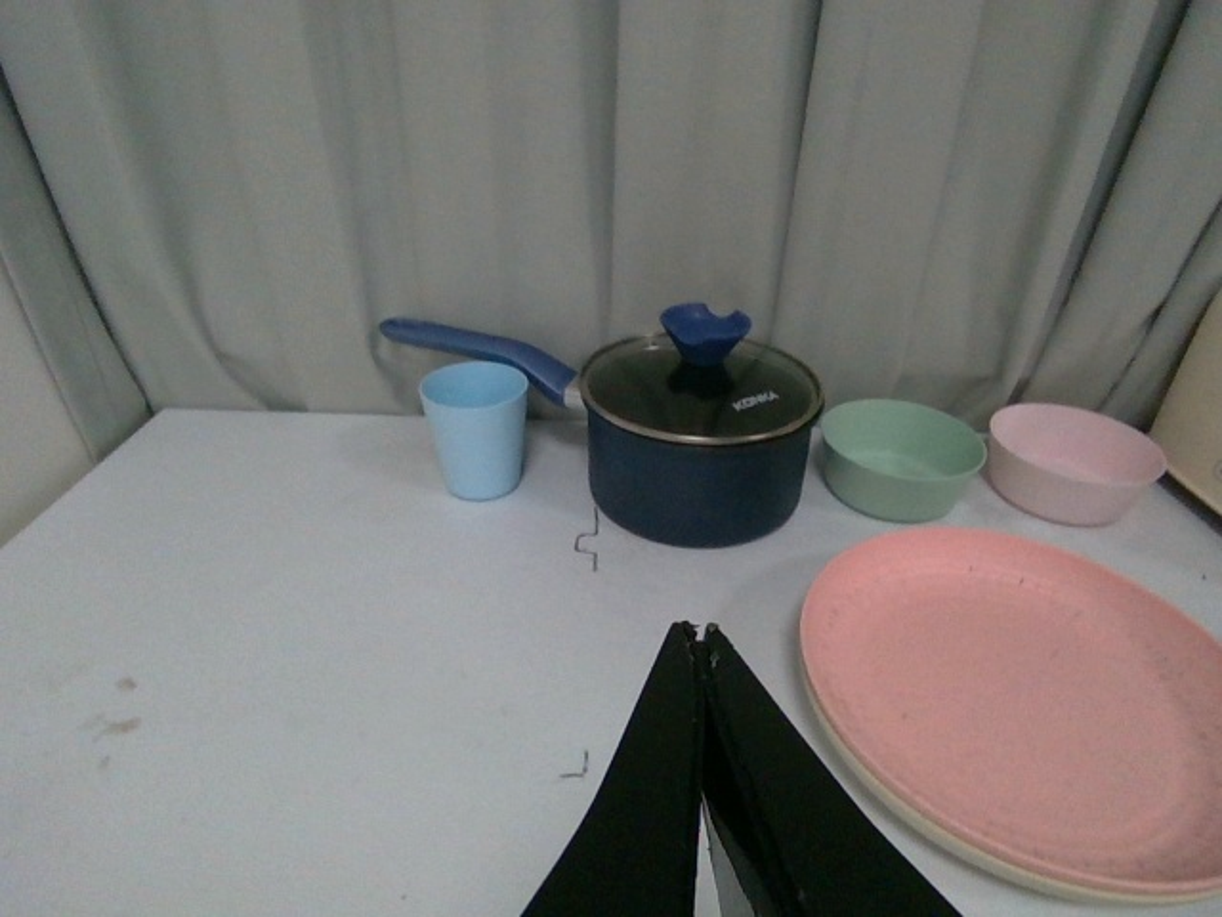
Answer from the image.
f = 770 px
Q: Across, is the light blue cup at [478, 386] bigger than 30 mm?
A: Yes
